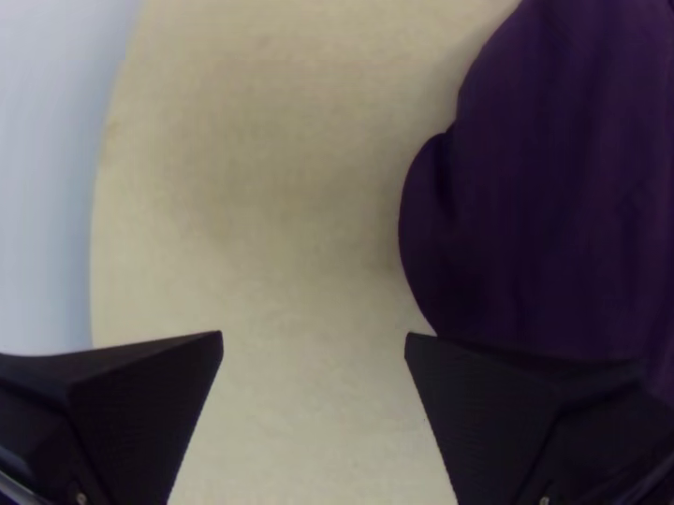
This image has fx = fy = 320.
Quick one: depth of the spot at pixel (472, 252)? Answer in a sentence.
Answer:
In this image, the depth of the spot at pixel (472, 252) is roughly 0.137 metres.
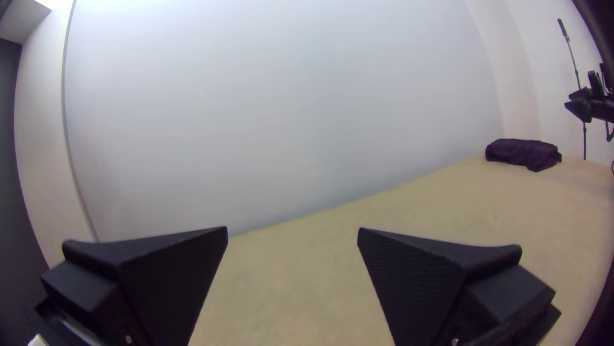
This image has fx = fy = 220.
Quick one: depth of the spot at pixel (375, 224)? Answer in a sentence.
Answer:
In this image, the depth of the spot at pixel (375, 224) is roughly 0.429 metres.
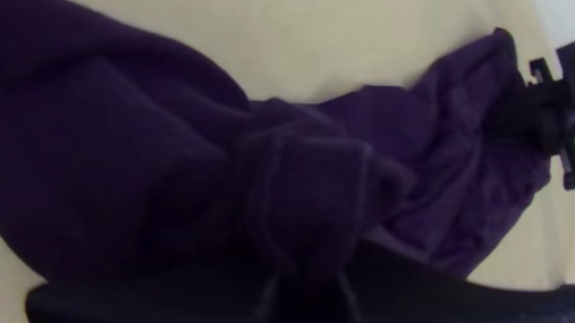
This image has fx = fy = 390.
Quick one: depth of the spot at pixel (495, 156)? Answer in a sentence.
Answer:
In this image, the depth of the spot at pixel (495, 156) is roughly 0.346 metres.
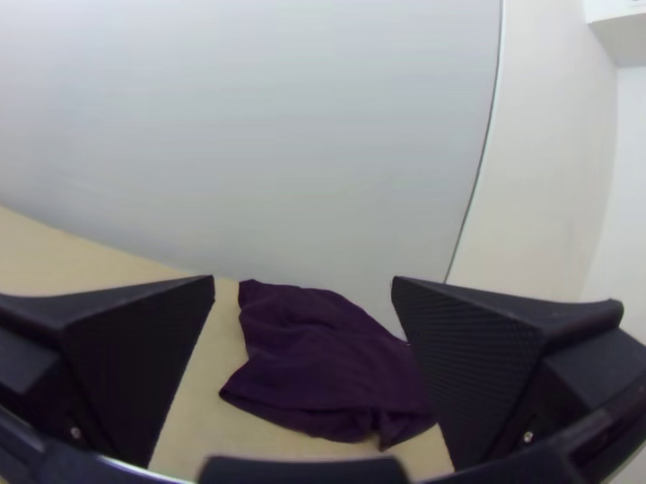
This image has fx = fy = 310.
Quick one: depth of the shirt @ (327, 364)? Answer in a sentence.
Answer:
In this image, the depth of the shirt @ (327, 364) is roughly 0.322 metres.
